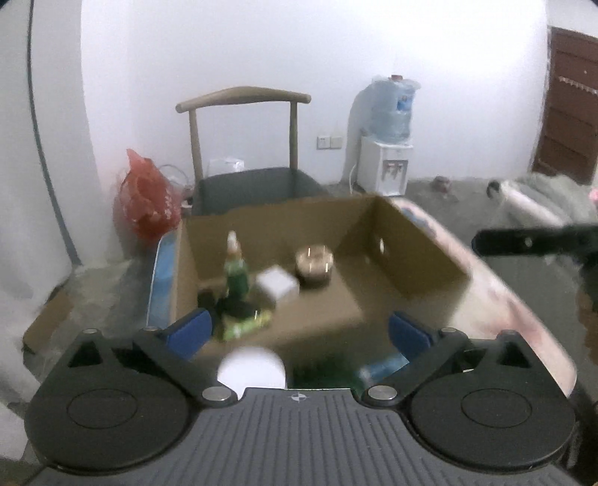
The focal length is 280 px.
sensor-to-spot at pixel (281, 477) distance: 37 millimetres.
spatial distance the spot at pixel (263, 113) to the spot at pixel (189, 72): 530 millimetres.
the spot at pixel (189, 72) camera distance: 1295 millimetres.
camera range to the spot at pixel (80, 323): 869 millimetres.
